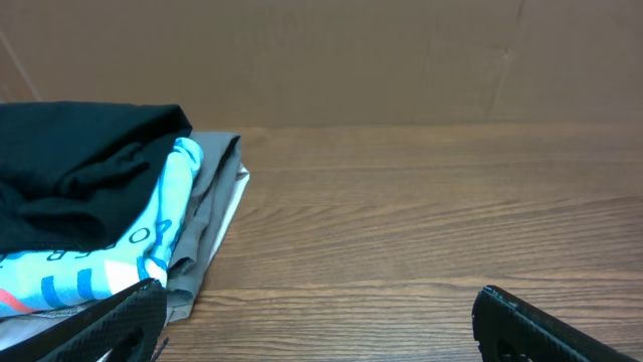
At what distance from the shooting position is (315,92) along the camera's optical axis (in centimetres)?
57.9

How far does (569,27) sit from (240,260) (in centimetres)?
64.2

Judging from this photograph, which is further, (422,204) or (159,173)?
(422,204)

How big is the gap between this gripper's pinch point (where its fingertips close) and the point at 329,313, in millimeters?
201

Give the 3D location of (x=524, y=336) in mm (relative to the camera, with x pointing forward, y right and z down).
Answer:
(73, 46, 35)

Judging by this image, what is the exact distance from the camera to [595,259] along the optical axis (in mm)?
334

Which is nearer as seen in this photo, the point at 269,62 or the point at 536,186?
the point at 536,186

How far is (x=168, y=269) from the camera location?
0.25 meters

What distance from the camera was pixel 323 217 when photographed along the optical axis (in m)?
0.39

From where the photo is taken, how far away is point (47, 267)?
210 mm

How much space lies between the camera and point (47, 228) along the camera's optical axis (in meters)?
0.23

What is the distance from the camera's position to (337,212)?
39.6cm

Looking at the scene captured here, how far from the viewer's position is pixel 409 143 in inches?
22.05

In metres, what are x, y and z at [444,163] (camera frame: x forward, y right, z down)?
(0.503, 0.188, -0.029)

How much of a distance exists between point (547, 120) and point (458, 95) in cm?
20.2

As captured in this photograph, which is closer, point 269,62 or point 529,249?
point 529,249

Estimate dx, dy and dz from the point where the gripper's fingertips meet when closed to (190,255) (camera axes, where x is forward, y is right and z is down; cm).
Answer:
(16.4, -10.5, 2.5)

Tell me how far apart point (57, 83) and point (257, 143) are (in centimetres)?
35.0

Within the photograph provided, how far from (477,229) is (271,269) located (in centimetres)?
23.6

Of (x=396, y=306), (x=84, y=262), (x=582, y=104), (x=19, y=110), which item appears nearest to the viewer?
(x=84, y=262)

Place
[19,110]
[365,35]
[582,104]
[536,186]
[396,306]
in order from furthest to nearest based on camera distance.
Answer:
[582,104]
[365,35]
[536,186]
[19,110]
[396,306]

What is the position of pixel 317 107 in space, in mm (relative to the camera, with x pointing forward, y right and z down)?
(595, -9, -137)

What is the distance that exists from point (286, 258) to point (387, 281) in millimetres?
102

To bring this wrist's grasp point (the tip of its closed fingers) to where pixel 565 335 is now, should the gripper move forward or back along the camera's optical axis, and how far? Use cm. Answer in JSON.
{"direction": "back", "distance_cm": 3.1}

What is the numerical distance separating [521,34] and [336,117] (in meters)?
0.34

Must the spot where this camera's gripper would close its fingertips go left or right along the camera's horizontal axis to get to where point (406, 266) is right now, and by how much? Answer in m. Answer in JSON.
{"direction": "right", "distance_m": 0.084}

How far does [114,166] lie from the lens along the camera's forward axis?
0.27m
